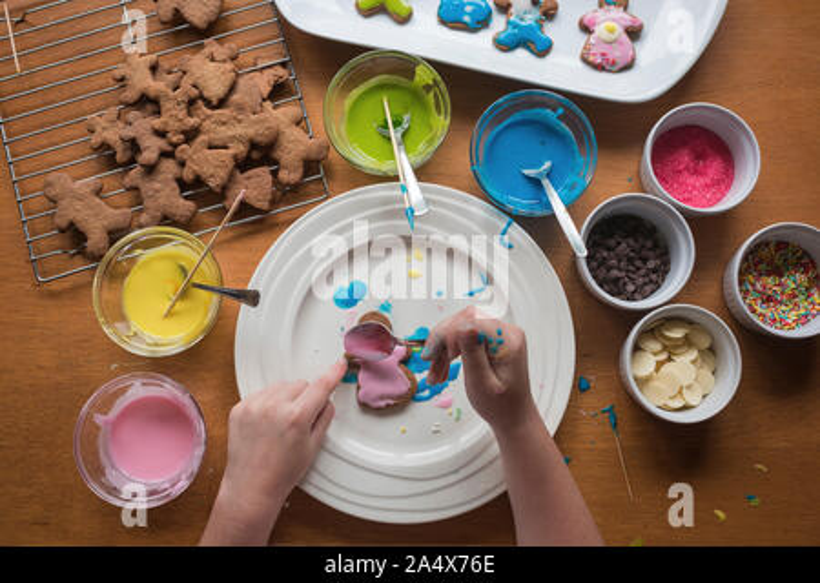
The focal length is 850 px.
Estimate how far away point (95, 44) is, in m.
0.720
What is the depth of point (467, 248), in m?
0.699
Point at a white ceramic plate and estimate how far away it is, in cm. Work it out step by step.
Position in the image: (414, 432)
Opposite edges: (385, 184), (421, 520)
Size in pixels = sqrt((421 - 385)^2 + (520 - 184)^2) = 338 px
Actual size ≈ 27.4 cm
Distance from the camera = focal length * actual size / size in pixels = 850 * 27.4 / 338 = 68.9 cm
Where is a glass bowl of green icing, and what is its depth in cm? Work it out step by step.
Position in the image: (369, 110)
Opposite edges: (325, 128), (447, 92)
Size in pixels = sqrt((447 - 325)^2 + (128 - 92)^2) = 127 px
Actual size ≈ 10.7 cm
Distance from the camera = focal length * actual size / size in pixels = 850 * 10.7 / 127 = 71.6 cm
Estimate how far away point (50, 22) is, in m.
0.720
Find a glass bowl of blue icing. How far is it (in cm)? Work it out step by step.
Position in the image: (531, 150)
Opposite edges: (472, 173), (591, 128)
Size in pixels = sqrt((591 - 472)^2 + (173 - 128)^2) = 127 px
Actual size ≈ 10.6 cm
Distance from the camera = focal length * actual size / size in pixels = 850 * 10.6 / 127 = 70.9 cm
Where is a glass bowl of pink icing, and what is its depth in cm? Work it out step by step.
Position in the image: (139, 439)
Opposite edges: (108, 501), (170, 379)
Size in pixels = sqrt((170 - 108)^2 + (501 - 379)^2) = 137 px
Actual size ≈ 11.1 cm
Distance from the camera = focal length * actual size / size in pixels = 850 * 11.1 / 137 = 68.9 cm
